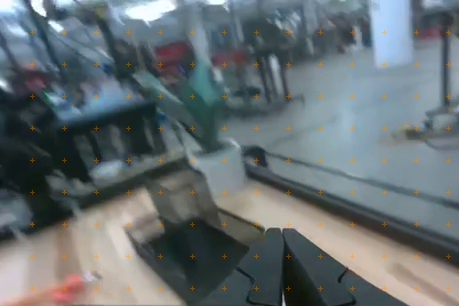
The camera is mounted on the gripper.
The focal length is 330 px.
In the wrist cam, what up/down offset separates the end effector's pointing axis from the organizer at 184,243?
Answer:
15.8 cm down
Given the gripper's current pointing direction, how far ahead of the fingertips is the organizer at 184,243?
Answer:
26.0 cm
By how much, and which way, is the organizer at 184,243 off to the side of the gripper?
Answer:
9.4 cm to the left
